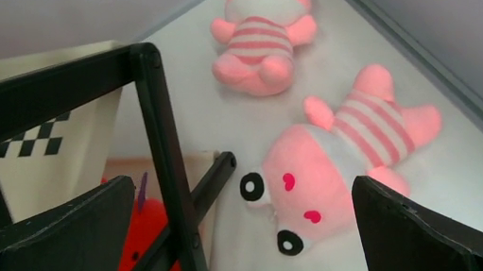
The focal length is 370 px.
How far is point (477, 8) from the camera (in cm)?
35.1
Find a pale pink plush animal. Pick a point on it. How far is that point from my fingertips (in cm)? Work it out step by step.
Where the fingertips would meet: pixel (242, 182), depth ≈ 14.9 cm
Pale pink plush animal: pixel (306, 174), depth ≈ 32.7 cm
Ahead = object depth − fingertip depth = 32.7 − 14.9 = 17.8 cm
Right of the fingertips ≈ 5.2 cm
Down from the fingertips ≈ 1.7 cm
Total distance = √(ahead² + right² + down²) = √(17.8² + 5.2² + 1.7²) = 18.6 cm
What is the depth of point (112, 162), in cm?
47.2
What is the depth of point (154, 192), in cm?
43.2
